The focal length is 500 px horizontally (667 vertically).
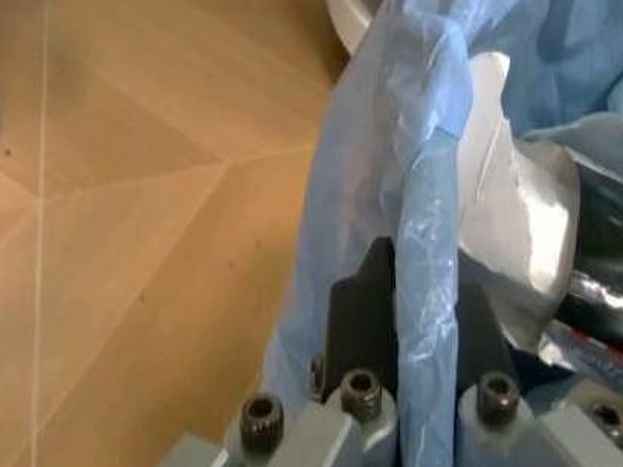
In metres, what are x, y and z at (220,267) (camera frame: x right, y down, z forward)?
(-0.094, 0.028, 0.534)

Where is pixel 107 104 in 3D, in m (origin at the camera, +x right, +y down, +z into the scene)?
(-0.242, -0.115, 0.626)

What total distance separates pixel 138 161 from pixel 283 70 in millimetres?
202

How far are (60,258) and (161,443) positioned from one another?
0.189 m

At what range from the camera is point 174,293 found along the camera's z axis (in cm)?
51.8

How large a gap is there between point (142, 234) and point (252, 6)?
308 millimetres

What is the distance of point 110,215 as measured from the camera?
0.557 m

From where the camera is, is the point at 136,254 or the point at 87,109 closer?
the point at 136,254

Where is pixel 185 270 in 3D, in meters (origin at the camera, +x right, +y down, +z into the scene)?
(-0.130, 0.030, 0.531)

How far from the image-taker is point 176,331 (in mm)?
500

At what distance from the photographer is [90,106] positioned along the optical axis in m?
0.625

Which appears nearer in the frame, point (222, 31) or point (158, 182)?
point (158, 182)

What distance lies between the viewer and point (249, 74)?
661 millimetres

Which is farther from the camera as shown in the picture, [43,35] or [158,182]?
[43,35]

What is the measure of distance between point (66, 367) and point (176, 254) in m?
0.129

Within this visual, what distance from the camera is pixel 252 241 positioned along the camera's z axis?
550 mm

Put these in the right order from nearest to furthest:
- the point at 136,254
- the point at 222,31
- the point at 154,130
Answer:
the point at 136,254 → the point at 154,130 → the point at 222,31

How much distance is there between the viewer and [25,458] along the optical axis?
444 mm

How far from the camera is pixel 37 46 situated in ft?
2.177

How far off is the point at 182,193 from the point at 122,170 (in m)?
0.071

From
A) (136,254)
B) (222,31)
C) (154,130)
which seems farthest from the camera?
(222,31)

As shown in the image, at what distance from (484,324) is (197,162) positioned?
0.522 meters

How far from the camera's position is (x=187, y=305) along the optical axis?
0.513 m
